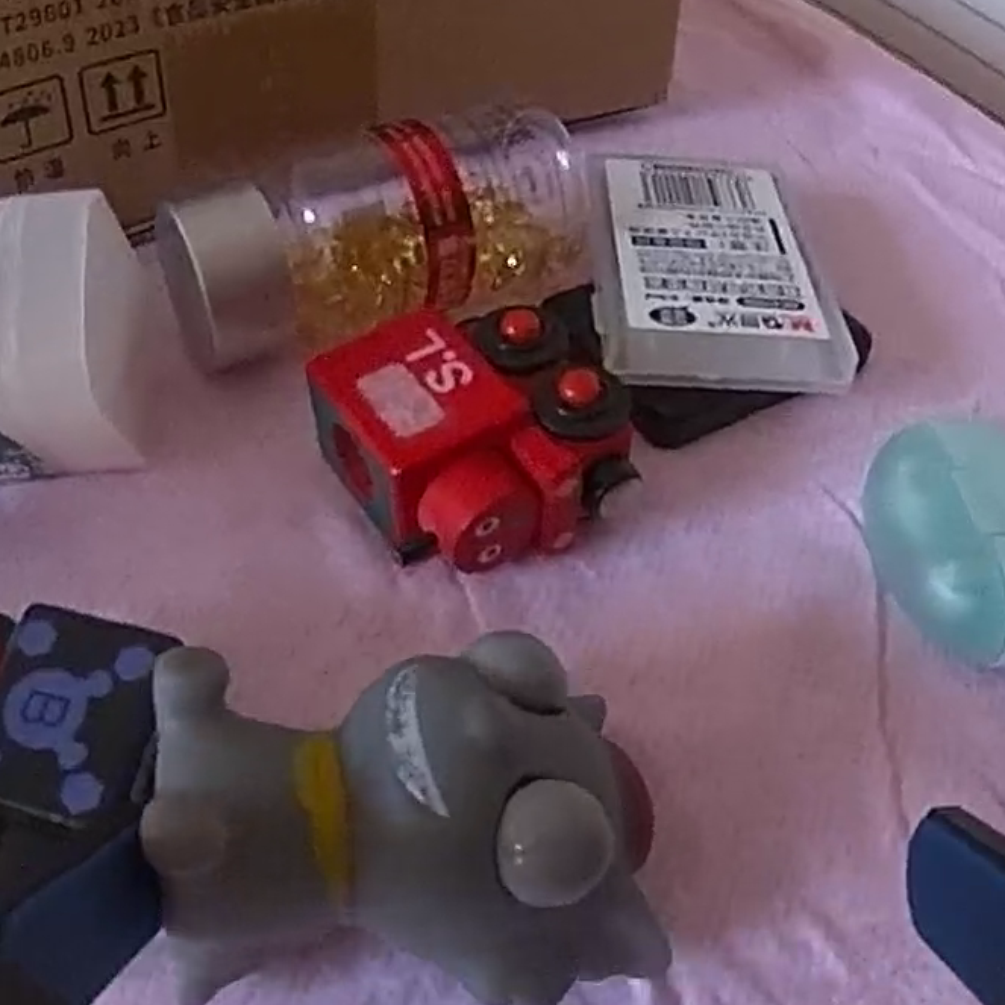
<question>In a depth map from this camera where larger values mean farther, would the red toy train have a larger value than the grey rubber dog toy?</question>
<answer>yes</answer>
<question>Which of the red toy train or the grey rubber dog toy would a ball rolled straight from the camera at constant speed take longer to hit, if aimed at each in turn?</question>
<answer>the red toy train</answer>
